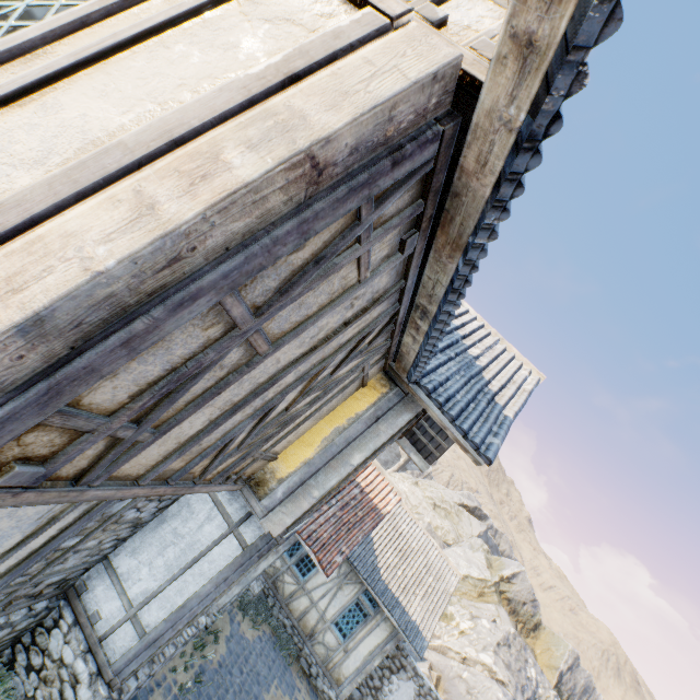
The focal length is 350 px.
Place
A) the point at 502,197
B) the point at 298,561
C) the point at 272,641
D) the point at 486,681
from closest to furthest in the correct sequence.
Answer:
the point at 502,197 < the point at 272,641 < the point at 298,561 < the point at 486,681

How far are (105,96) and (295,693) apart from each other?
15.0 meters

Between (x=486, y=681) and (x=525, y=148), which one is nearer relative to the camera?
(x=525, y=148)

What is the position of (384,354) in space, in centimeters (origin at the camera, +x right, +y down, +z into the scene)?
(49, 7, 502)

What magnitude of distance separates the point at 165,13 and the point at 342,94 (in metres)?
1.04

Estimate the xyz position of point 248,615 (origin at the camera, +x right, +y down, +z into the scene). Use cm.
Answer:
(-324, 850, 1122)

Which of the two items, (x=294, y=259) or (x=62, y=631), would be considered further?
(x=62, y=631)

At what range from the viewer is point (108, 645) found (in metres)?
5.09

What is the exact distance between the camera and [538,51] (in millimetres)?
1322

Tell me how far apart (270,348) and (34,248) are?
1336mm

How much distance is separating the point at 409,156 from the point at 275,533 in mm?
5141

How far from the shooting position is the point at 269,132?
1475 millimetres

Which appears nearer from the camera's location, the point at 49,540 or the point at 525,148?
the point at 525,148

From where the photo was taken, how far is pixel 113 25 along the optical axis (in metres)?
1.76

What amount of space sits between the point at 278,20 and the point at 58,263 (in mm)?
1580

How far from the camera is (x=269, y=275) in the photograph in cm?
183

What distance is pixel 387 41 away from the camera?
167 centimetres

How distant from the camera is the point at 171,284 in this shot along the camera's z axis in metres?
1.49

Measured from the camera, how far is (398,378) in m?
5.61

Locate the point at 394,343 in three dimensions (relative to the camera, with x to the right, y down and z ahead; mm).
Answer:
(599, -81, 4734)

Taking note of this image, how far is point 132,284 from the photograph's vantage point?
4.48 ft

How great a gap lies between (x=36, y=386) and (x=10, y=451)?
0.45m

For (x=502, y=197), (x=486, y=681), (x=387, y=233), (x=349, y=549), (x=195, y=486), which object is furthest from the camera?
(x=486, y=681)
